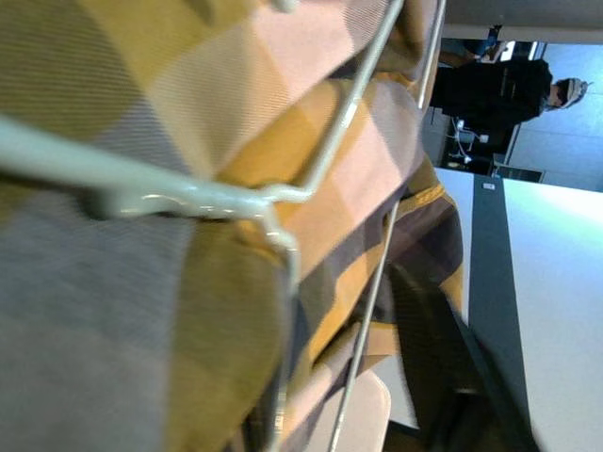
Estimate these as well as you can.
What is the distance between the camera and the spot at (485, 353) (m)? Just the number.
0.078
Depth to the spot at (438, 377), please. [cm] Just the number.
7.8
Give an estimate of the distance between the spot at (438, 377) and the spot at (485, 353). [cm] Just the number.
1.1
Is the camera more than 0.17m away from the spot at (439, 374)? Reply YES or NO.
NO
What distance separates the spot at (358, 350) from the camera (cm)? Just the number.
19.6
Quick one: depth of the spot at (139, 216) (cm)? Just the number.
6.2
